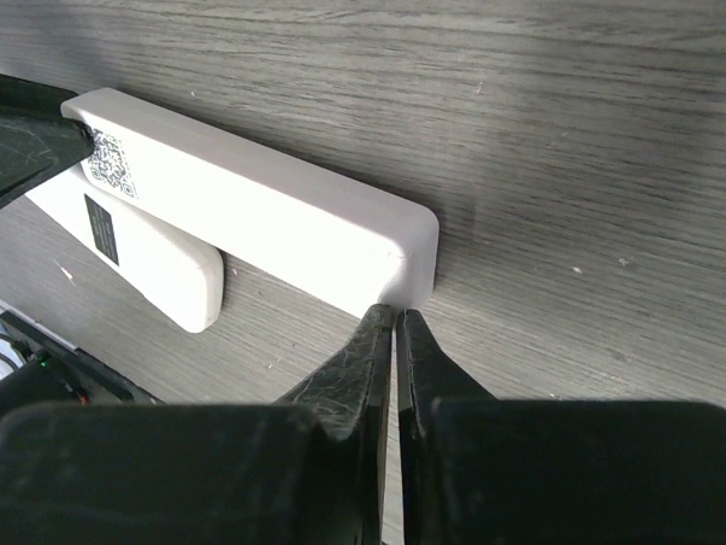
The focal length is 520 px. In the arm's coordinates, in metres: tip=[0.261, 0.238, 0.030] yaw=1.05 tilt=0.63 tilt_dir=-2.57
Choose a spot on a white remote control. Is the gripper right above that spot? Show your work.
White remote control: at (165, 261)
Spot straight below the gripper: (429, 280)
Offset right in the picture ≈ -0.115 m
Offset up in the picture ≈ -0.026 m, ignoring height (the point only appears above the landing spot because of the viewpoint)
Picture right, in the arm's axes = (cos(yaw), sin(yaw)) = (cos(1.05), sin(1.05)) = (0.498, 0.867)
Picture up, in the arm's axes = (-sin(yaw), cos(yaw)) = (-0.867, 0.498)
Move = offset right · picture right + offset up · picture up = -0.115 · (0.498, 0.867) + (-0.026) · (-0.867, 0.498) = (-0.035, -0.113) m
Target = tip + move = (0.261, 0.238) + (-0.035, -0.113) = (0.226, 0.125) m
Distance to move = √((-0.035)² + (-0.113)²) = 0.118 m
Lined up (within 0.02 m)? 0.118 ≥ 0.02, so no
